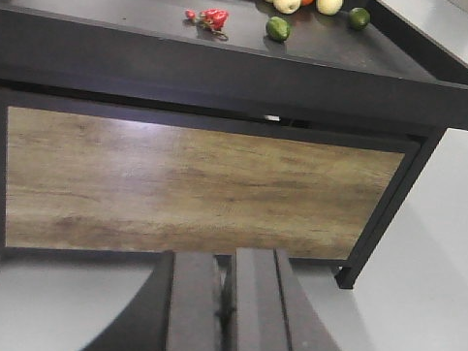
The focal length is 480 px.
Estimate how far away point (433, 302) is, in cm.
154.6
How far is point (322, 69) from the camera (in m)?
0.93
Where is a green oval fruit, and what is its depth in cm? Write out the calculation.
Pixel: (278, 29)
Edges: (265, 29), (290, 29)
Apparent span = 290 - 265 = 25 px
Real span ≈ 6.0 cm
Distance from the camera = focal length × real span / apparent span = 480 × 6.0 / 25 = 115.2 cm
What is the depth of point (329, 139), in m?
1.13
